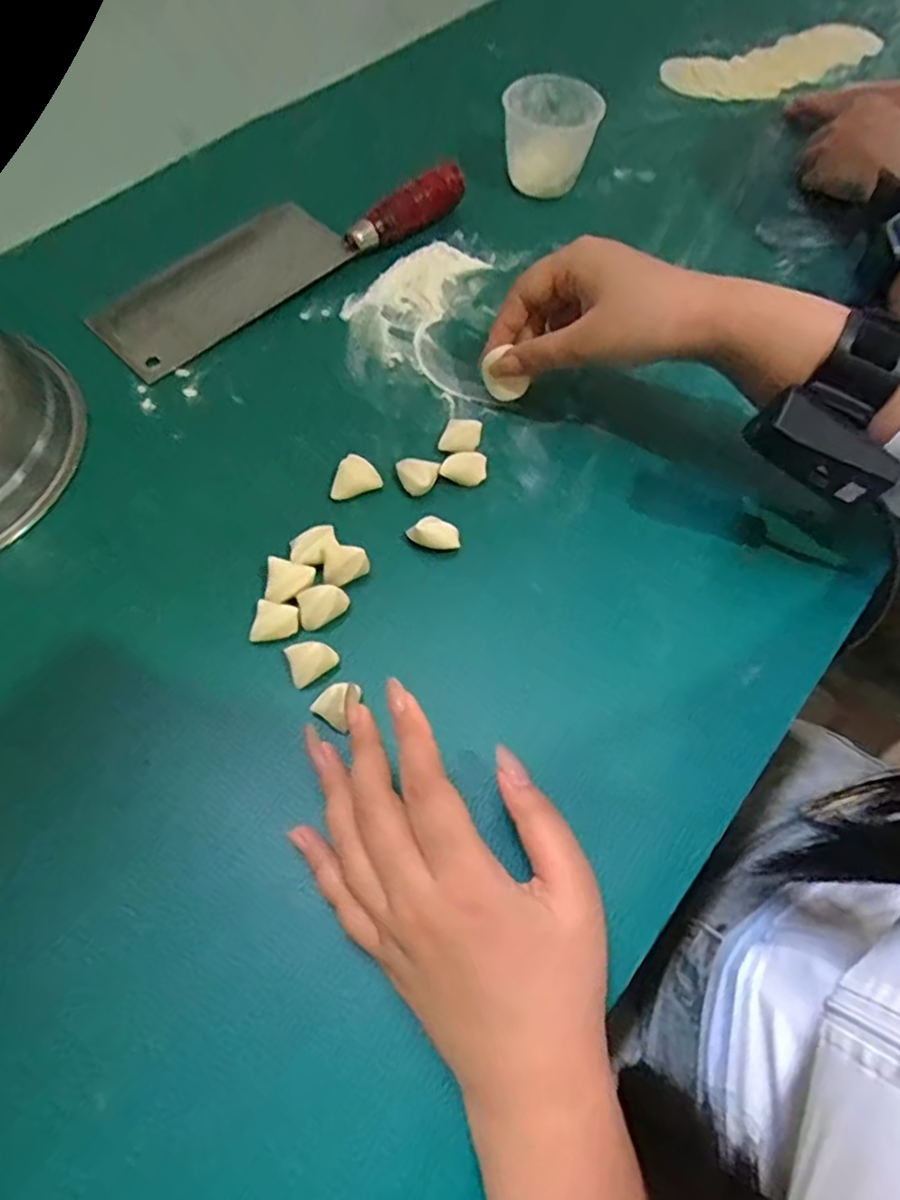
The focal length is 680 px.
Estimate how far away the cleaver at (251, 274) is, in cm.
47.1
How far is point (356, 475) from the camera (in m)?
0.39
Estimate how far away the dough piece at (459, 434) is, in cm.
41.5
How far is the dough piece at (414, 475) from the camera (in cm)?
39.9
